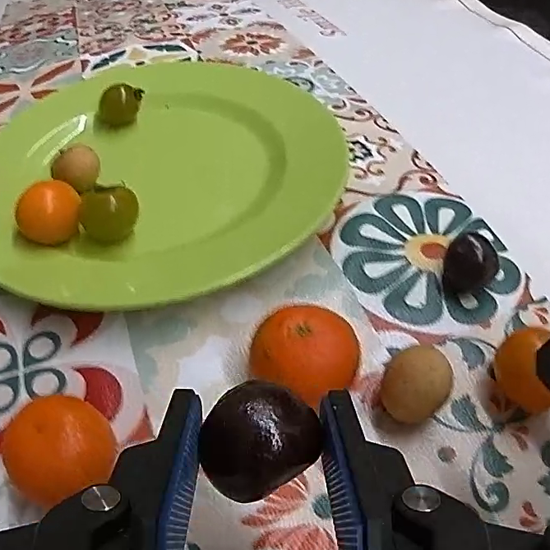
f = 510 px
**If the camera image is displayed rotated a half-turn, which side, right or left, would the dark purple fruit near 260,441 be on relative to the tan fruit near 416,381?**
right

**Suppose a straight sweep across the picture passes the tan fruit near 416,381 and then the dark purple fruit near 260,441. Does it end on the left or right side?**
left

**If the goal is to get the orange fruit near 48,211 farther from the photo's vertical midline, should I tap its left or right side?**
right

